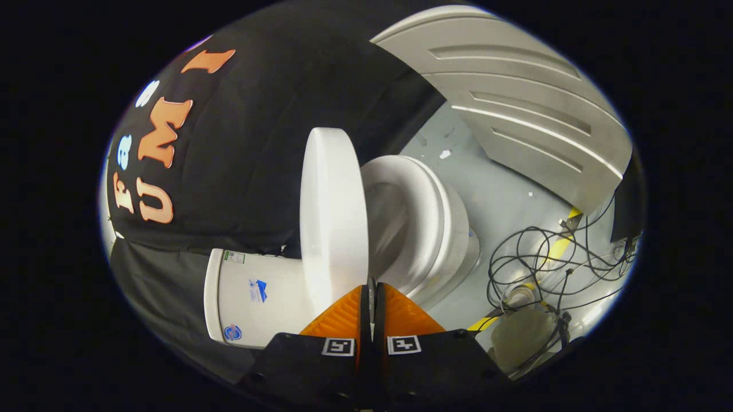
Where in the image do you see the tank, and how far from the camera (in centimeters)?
(258, 297), 41.2 cm
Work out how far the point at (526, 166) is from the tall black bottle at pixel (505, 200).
Not found.
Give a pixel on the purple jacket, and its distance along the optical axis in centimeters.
No purple jacket in this image.
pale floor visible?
Yes.
